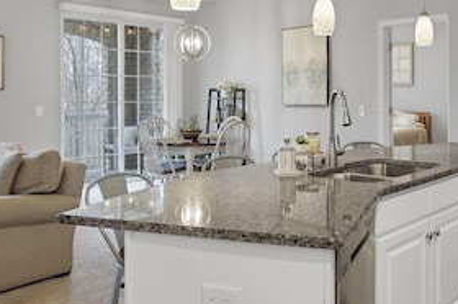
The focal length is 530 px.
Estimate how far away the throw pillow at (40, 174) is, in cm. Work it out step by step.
Opposite edges: (16, 172), (62, 172)
Physical size ≈ 31.2 cm
Size in pixels = 62 - 16 = 46 px
Distance from the camera = focal length · physical size / size in pixels = 530 · 31.2 / 46 = 359.5 cm
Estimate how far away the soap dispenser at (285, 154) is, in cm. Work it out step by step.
Opposite edges: (285, 136), (286, 176)
Physical size ≈ 18.9 cm
Size in pixels = √((286 - 285)² + (176 - 136)²) = 40 px
Distance from the camera = focal length · physical size / size in pixels = 530 · 18.9 / 40 = 250.4 cm
